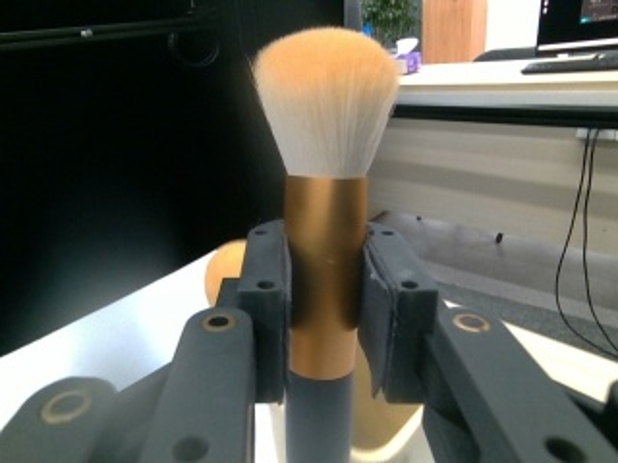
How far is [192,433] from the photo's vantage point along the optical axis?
0.048 m

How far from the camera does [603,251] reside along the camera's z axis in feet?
4.176

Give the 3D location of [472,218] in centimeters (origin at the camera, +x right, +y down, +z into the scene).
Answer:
(56.7, -4.4, 149.7)

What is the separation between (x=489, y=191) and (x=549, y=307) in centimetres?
45.2

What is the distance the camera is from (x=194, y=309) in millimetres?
481

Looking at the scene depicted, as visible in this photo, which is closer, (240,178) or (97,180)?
(97,180)

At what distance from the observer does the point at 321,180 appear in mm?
78

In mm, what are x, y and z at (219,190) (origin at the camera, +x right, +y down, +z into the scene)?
(-324, -149, 1489)

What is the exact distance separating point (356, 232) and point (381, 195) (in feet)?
5.471

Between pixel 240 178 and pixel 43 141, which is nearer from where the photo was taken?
pixel 43 141

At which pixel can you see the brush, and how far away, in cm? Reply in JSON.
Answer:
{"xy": [323, 193], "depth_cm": 7.9}

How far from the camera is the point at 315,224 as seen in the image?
8.0 cm

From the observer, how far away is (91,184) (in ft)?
3.837

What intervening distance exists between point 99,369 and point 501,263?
164.7 centimetres

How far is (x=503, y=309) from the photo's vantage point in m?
1.487

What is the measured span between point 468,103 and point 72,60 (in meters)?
1.012

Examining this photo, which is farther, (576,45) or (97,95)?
(576,45)

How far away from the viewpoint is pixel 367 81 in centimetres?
7.4
